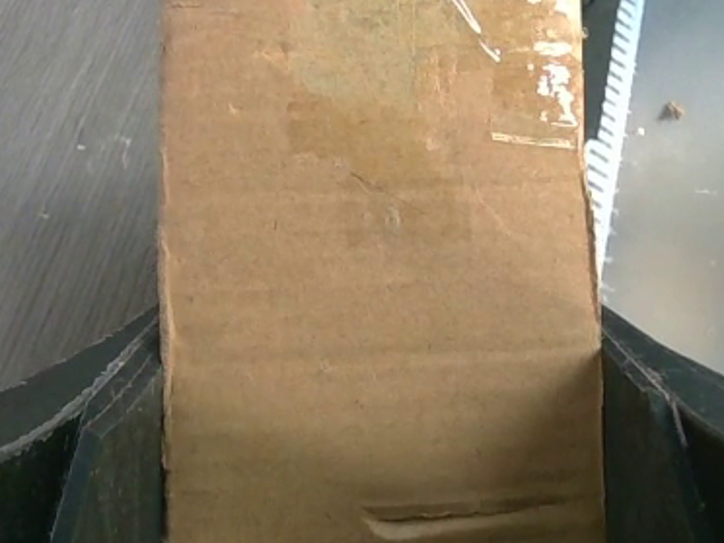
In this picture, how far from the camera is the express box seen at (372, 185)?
105 mm.
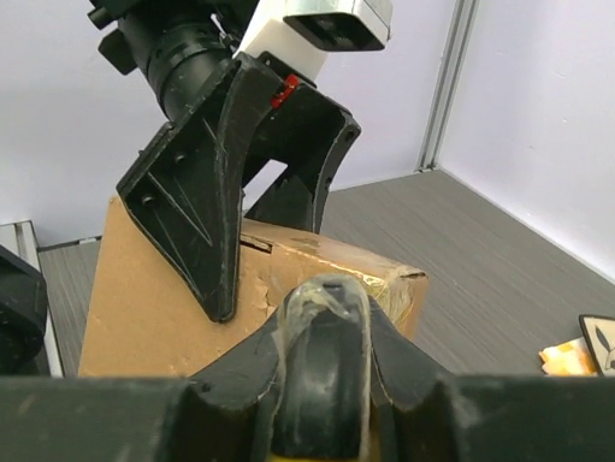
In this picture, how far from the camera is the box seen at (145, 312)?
260 mm.
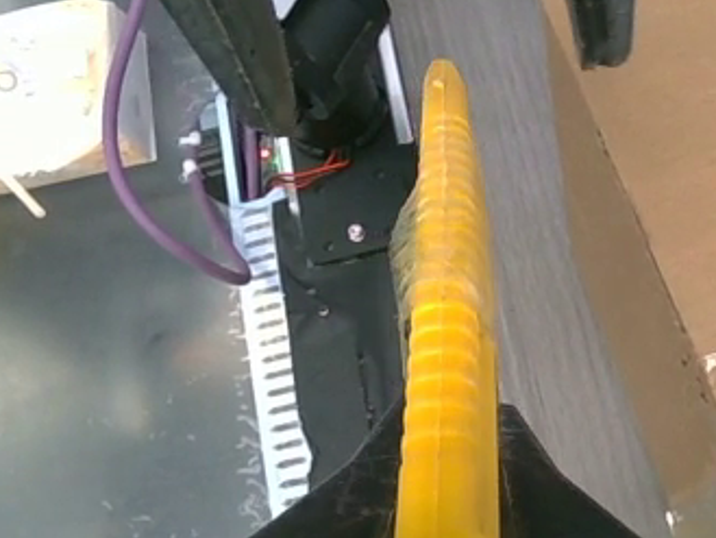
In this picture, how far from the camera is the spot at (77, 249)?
599 mm.
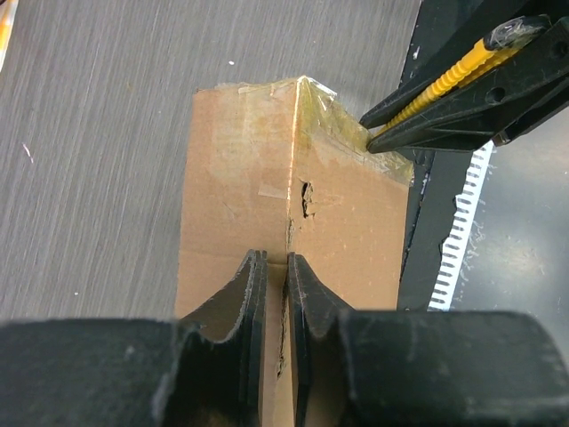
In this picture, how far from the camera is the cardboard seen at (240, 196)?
157 mm.
